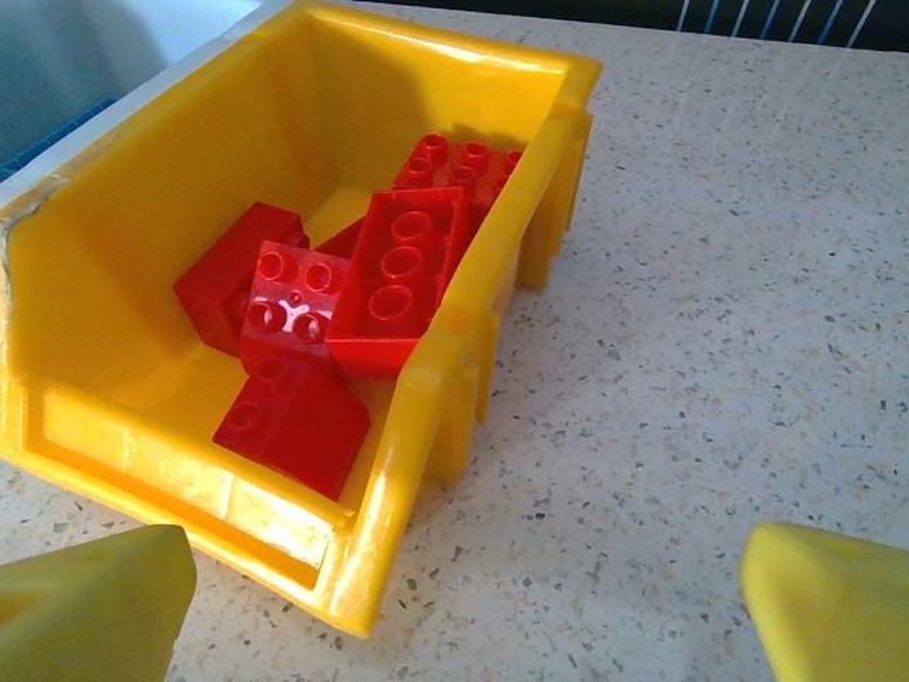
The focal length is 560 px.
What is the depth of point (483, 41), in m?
0.192
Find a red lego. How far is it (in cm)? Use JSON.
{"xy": [415, 235], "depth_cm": 17.2}
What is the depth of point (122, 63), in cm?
25.6
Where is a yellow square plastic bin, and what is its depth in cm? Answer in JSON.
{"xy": [298, 114], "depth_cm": 21.6}
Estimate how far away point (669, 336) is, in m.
0.213
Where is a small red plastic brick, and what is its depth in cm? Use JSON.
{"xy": [294, 419], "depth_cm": 15.9}
